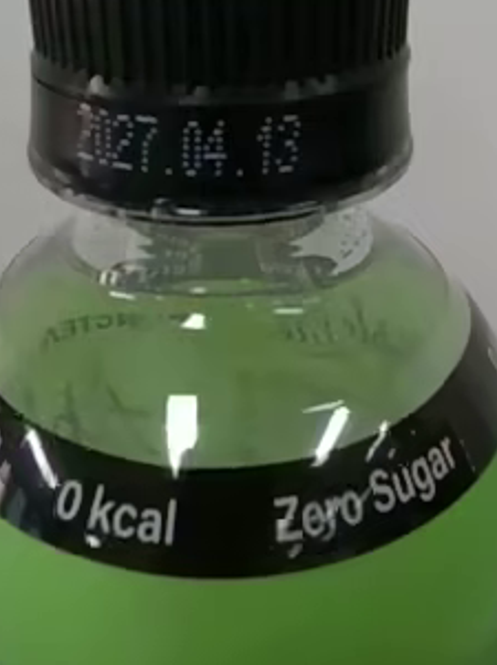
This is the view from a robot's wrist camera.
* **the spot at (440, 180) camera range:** 35.1 cm
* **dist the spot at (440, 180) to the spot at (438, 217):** 1.7 cm
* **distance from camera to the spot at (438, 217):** 36.1 cm
